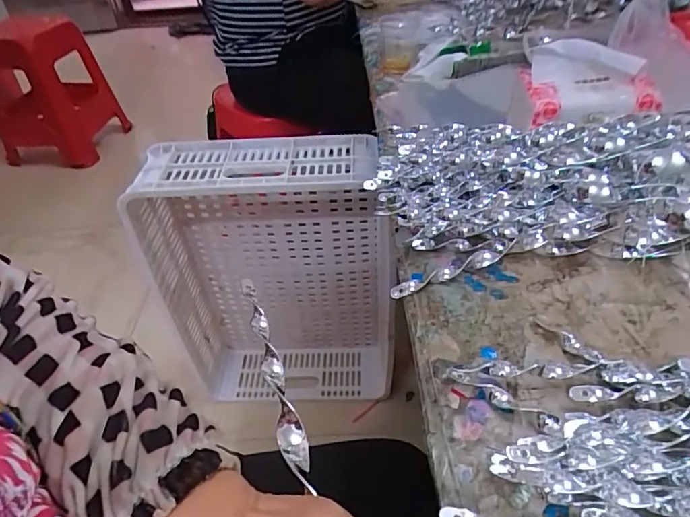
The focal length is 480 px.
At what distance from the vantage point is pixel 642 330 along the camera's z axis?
0.389 meters

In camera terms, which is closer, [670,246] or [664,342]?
[664,342]

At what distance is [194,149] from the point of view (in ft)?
2.667

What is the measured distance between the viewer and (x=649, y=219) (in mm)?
418

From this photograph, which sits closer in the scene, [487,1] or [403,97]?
[403,97]

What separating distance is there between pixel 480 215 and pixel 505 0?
3.579ft

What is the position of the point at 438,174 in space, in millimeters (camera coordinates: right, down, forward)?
(99, -89, 508)

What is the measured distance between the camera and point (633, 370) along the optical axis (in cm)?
28.7

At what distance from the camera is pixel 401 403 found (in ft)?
3.711

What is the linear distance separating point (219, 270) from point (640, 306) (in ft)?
2.671

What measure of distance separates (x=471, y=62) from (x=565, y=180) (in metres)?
0.534

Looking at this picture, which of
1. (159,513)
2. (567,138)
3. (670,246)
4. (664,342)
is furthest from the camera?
(567,138)

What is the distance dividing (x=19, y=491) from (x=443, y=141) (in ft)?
1.455

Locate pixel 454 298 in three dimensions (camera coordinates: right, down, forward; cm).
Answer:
(9.5, 3.5, 41.5)

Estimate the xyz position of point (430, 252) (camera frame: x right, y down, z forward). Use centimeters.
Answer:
(8.3, -0.6, 46.3)

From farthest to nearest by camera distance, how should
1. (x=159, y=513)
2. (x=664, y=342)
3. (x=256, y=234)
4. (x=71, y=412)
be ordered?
(x=256, y=234), (x=664, y=342), (x=71, y=412), (x=159, y=513)

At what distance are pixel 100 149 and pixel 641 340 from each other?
253.3 cm

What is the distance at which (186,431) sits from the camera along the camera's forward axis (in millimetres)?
244

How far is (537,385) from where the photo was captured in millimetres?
344

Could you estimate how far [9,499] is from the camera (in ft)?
0.628

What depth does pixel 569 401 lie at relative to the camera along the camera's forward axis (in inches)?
13.22

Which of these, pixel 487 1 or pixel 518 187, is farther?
pixel 487 1

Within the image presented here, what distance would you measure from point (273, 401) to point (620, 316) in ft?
2.867
